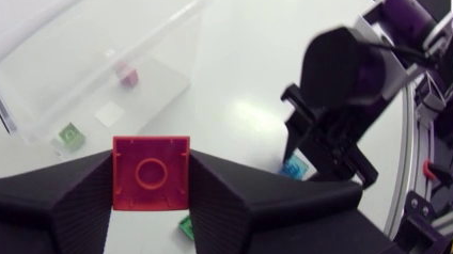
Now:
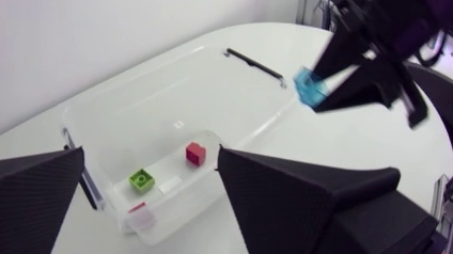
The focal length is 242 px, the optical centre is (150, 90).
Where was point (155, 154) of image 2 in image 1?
[88, 84]
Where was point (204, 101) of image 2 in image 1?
[128, 23]
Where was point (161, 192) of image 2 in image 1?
[100, 122]
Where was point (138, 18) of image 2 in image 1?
out of view
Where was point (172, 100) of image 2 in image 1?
[91, 26]
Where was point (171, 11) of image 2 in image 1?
out of view
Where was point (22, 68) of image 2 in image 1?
out of view
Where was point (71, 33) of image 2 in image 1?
out of view
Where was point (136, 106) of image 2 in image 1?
[54, 37]
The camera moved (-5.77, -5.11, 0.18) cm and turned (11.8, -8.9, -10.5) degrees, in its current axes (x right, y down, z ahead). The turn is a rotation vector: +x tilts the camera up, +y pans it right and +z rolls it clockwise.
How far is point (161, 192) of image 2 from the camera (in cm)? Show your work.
Same point in image 1: (100, 122)
Lens distortion: too large to triangulate
Depth ≈ 38.0 cm
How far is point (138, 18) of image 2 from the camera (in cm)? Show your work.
Same point in image 1: out of view, so can't triangulate
Depth ≈ 66.0 cm
